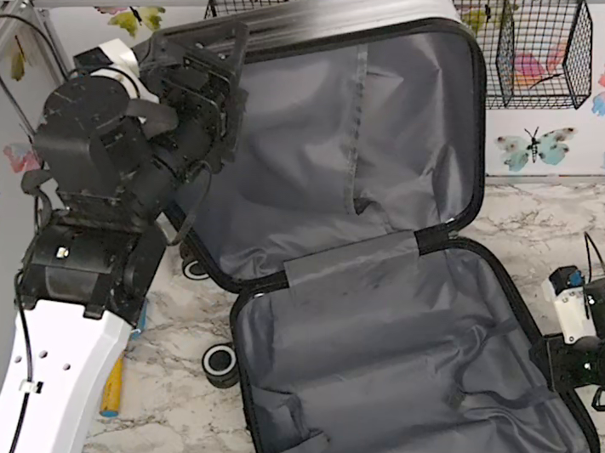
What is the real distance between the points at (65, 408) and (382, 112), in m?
0.594
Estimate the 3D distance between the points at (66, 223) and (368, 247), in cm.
52.6
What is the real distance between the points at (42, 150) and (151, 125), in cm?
11.2
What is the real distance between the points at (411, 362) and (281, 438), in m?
0.216
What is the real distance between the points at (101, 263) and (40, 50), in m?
0.727
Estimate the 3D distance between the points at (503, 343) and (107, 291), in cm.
63.1
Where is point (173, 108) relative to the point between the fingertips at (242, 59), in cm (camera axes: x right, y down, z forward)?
-4.0, 6.4, -8.0
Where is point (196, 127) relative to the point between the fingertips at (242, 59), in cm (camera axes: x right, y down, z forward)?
-2.2, 7.9, -7.6
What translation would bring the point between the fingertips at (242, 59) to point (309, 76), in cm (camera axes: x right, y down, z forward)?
5.3, -1.0, 10.1
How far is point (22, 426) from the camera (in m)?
0.410
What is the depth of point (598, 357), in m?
0.723
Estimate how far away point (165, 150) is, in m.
0.520
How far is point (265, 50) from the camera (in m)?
0.659
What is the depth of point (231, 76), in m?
0.526
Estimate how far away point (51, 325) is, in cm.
43.7
